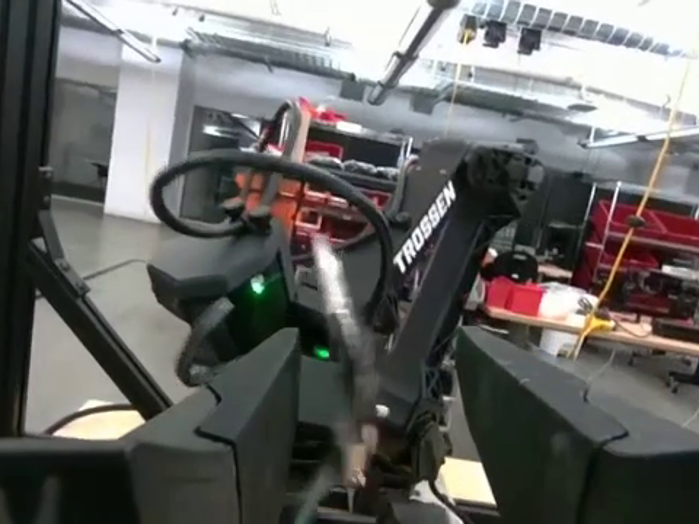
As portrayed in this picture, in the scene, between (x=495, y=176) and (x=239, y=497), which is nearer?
(x=239, y=497)

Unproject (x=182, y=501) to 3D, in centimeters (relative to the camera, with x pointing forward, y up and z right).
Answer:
(4.3, -2.2, -1.6)

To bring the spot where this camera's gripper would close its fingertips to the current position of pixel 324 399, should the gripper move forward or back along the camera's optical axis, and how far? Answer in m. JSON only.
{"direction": "forward", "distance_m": 0.094}

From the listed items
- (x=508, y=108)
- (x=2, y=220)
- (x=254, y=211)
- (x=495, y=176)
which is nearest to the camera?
(x=254, y=211)

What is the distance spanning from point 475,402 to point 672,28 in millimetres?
4542

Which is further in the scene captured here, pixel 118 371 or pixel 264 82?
pixel 264 82

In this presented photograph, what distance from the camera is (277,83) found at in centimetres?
488.8

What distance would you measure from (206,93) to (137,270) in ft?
6.67

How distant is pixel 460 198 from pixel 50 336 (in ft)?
9.46

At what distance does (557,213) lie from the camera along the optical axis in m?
4.80

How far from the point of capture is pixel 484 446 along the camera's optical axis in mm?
91

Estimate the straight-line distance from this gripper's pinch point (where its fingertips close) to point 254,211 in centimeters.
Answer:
16.9

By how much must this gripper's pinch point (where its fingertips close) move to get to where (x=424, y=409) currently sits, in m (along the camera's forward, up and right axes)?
(0.311, -0.112, 0.060)

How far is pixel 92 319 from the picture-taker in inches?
15.13

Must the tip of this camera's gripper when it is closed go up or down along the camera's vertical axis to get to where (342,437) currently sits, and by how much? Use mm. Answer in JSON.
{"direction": "down", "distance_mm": 57}

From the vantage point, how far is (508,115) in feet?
15.78

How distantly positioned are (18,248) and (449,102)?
4.86 m

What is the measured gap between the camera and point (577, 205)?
4.76 meters

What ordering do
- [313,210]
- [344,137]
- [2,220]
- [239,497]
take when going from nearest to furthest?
[239,497] → [2,220] → [313,210] → [344,137]

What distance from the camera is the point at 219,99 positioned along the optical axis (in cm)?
487.1

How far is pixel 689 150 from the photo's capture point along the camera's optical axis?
14.884ft

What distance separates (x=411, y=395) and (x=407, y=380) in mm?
13

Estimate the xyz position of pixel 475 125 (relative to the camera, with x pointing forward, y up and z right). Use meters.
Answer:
(4.813, 1.376, 1.267)

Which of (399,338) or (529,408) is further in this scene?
(399,338)

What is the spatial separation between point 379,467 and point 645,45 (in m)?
4.42

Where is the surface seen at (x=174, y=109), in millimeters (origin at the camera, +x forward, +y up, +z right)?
(4918, 1614, -1868)

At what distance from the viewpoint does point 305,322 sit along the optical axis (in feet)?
0.95
